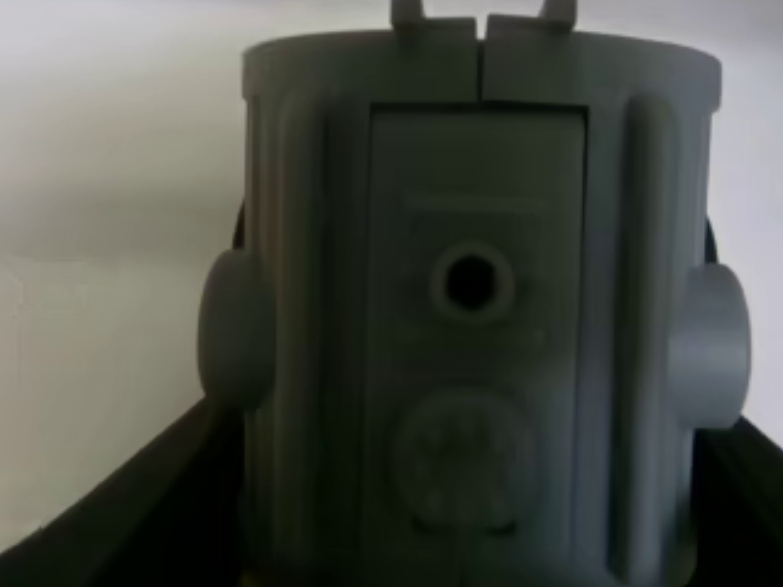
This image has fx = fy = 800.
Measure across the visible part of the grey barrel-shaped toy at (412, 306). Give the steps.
Physical span ≈ 4.9 cm
Edges: (204, 306), (745, 306)
Span in pixels = 745 - 204 = 541 px
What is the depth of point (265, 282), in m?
0.071
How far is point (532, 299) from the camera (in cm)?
6.6
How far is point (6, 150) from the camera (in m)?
0.185
